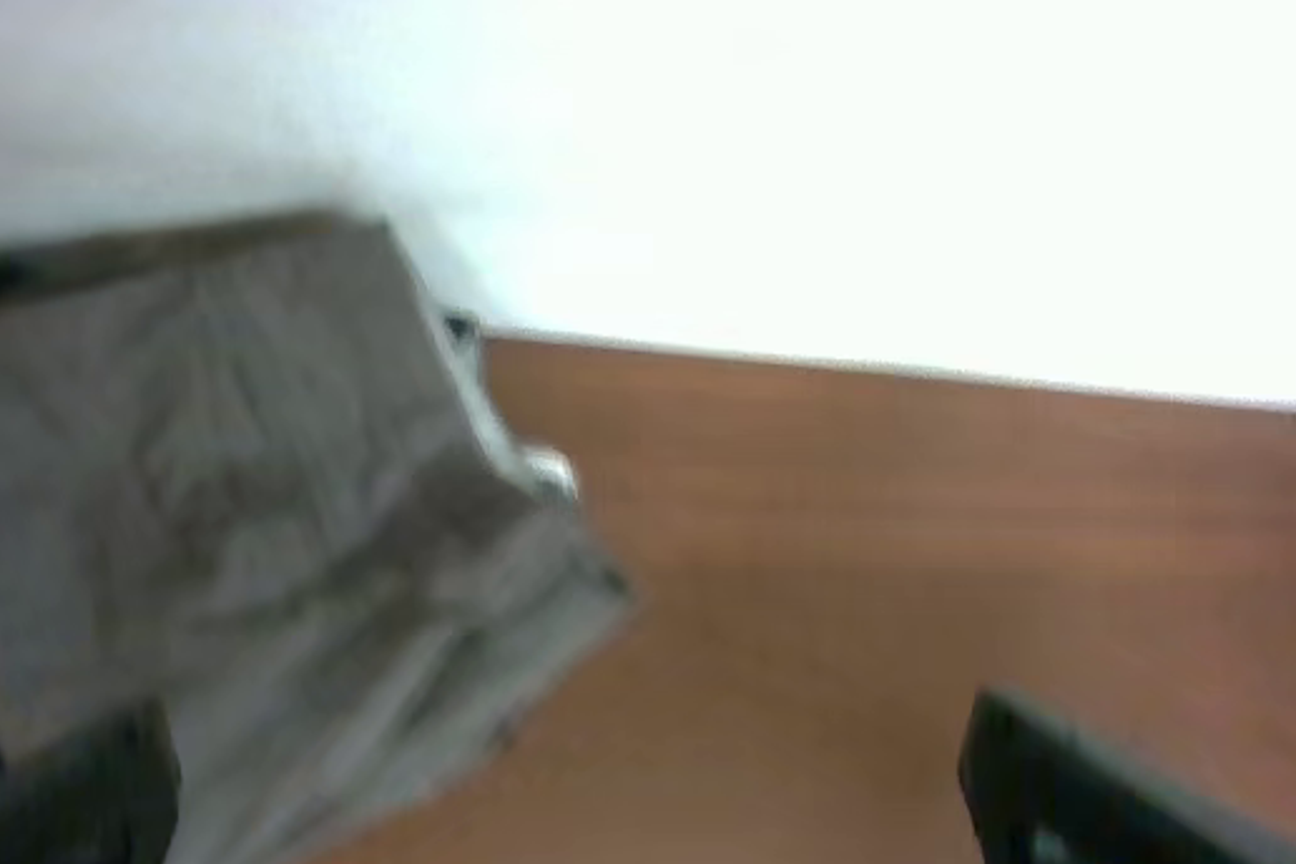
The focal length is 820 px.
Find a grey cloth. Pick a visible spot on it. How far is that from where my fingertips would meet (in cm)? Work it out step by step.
Where the fingertips would meet: at (567, 734), depth: about 9.5 cm
Grey cloth: at (217, 516), depth: about 38.5 cm
Ahead = object depth - fingertip depth = 38.5 - 9.5 = 29.0 cm
Right of the fingertips: about -16.9 cm
Down from the fingertips: about -0.1 cm
Distance = sqrt(ahead^2 + right^2 + down^2) = sqrt(29.0^2 + (-16.9)^2 + (-0.1)^2) = 33.6 cm
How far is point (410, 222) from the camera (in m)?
0.437
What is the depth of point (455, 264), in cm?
47.1
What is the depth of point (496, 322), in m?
0.528
